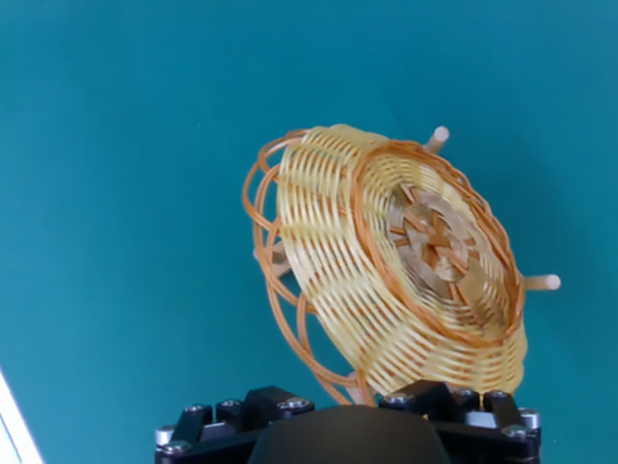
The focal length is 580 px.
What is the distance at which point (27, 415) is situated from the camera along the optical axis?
0.454 metres

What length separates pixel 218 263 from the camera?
1.485 ft

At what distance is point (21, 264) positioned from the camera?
0.465m

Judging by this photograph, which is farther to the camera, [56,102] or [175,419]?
[56,102]

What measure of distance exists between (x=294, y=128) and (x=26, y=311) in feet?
0.812

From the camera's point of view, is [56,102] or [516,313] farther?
[56,102]

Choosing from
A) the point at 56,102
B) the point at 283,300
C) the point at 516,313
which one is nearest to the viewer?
the point at 283,300

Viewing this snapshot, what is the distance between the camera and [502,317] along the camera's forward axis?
0.329 metres

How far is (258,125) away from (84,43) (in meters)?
0.153

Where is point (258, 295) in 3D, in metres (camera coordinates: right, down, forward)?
(-0.039, 0.049, 0.448)

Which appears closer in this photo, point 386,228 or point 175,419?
point 386,228

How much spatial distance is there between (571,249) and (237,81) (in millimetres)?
290

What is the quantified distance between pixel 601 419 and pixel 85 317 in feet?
1.302

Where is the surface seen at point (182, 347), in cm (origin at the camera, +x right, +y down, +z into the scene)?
(-9.6, 8.7, 44.9)

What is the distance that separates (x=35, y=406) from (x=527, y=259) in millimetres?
388

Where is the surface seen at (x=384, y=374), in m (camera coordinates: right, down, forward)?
(0.036, 0.067, 0.272)

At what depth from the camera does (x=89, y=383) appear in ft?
1.483

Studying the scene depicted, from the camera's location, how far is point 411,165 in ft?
1.169

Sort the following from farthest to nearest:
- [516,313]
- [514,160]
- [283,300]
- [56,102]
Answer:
[56,102], [514,160], [516,313], [283,300]

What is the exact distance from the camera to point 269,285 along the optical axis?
278 millimetres

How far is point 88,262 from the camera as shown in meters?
0.461

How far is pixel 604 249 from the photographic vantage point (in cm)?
43.1
